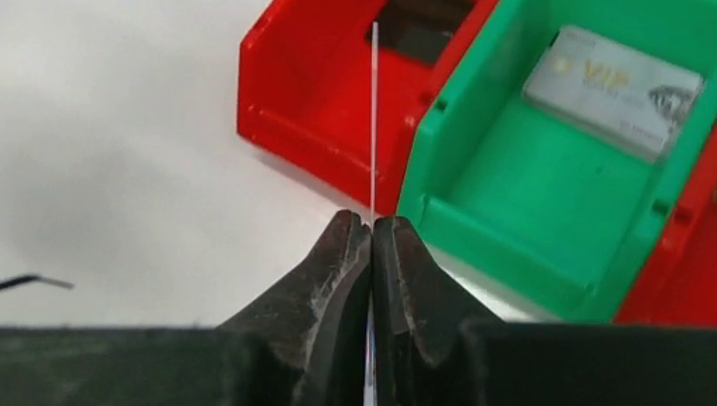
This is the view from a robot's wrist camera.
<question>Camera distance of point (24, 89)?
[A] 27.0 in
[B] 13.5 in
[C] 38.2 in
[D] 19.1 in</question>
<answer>D</answer>
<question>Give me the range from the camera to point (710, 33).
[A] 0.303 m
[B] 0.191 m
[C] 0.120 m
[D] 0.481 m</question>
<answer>A</answer>
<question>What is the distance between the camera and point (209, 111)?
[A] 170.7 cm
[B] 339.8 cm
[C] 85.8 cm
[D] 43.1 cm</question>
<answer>D</answer>
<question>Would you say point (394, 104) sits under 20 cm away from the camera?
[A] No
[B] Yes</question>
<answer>A</answer>
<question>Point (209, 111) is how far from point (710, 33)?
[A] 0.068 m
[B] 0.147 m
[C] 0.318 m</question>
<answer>C</answer>
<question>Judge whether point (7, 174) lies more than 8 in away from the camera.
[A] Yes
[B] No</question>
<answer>A</answer>
